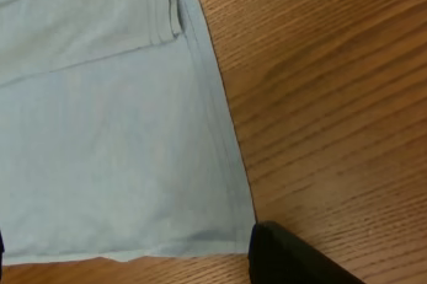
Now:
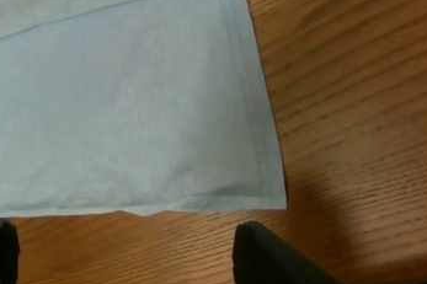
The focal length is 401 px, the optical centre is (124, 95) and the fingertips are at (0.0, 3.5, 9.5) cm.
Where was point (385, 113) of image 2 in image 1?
[345, 160]
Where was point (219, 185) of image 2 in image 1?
[195, 230]
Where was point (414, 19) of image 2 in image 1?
[363, 74]
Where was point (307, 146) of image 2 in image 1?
[276, 191]
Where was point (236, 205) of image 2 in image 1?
[212, 250]
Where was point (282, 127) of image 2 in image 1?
[252, 173]
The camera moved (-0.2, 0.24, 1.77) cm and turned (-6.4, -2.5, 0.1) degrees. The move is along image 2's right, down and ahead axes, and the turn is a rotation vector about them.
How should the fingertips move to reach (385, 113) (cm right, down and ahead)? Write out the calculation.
Same point in image 1: (345, 160)
Lens distortion: small, but there's too little parallax to triangulate reliably
Depth ≈ 24.1 cm
Right of the camera ≈ 15.9 cm
Down from the camera ≈ 1.1 cm
From the fingertips = (right, down, depth) - fingertips = (15.9, 1.1, 24.1) - (0.0, 3.5, 9.5) = (15.9, -2.4, 14.6) cm
Between the fingers? no
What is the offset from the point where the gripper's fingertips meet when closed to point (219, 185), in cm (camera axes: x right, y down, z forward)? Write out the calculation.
Same point in image 1: (195, 230)
Lens distortion: small
Without the rotation = (195, 230) rotated by (6.4, 2.5, -0.1) degrees = (211, 183)
Parallax in x = 211 - 219 = -8 px, too small to triangulate
Depth ≈ 28.0 cm
Right of the camera = (x - centre x) * depth / focal length = (219 - 124) * 28.0 / 401 = 6.6 cm
Down from the camera = (y - centre y) * depth / focal length = (185 - 95) * 28.0 / 401 = 6.3 cm
From the fingertips = (right, down, depth) - fingertips = (6.6, 6.3, 28.0) - (0.0, 3.5, 9.5) = (6.6, 2.8, 18.5) cm
Between the fingers? no
